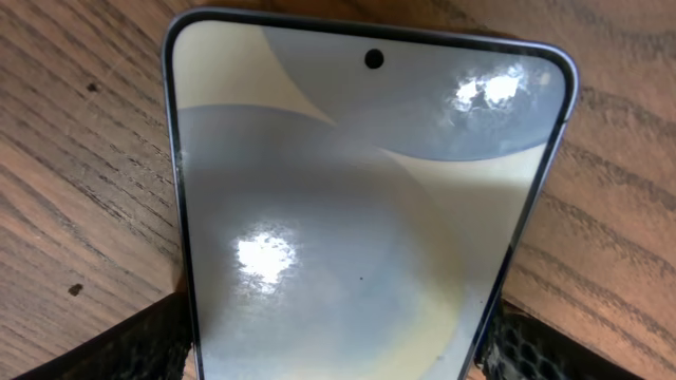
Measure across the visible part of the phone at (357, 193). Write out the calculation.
True size ≈ 8.2 cm
Edge pixels: (176, 193), (537, 193)
Apparent size = 537 - 176 = 361 px
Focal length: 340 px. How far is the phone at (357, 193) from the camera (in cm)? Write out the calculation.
Depth = focal length × true size / apparent size = 340 × 8.2 / 361 = 7.7 cm
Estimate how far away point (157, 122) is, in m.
0.073
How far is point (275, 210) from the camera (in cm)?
7.9
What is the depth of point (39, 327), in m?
0.098
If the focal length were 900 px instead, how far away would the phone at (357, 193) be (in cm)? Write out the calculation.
Depth = focal length × true size / apparent size = 900 × 8.2 / 361 = 20.4 cm
